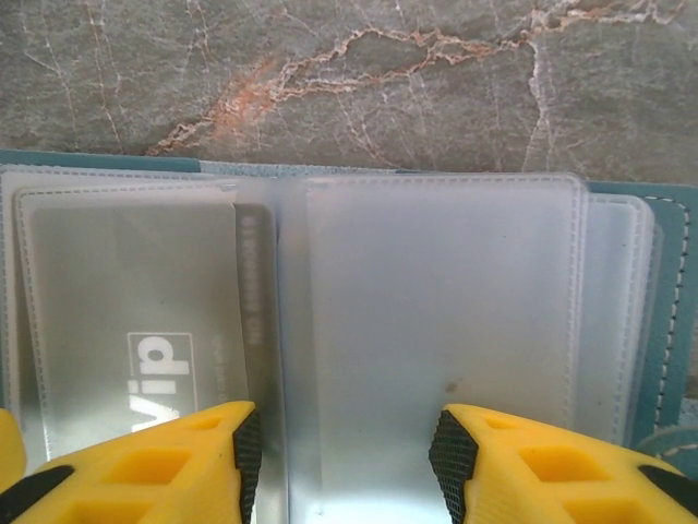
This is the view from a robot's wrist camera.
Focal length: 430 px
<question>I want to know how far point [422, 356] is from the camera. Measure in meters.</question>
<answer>0.086 m.</answer>
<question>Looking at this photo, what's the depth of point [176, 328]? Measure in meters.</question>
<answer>0.093 m.</answer>
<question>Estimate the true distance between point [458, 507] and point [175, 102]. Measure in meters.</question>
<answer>0.106 m.</answer>
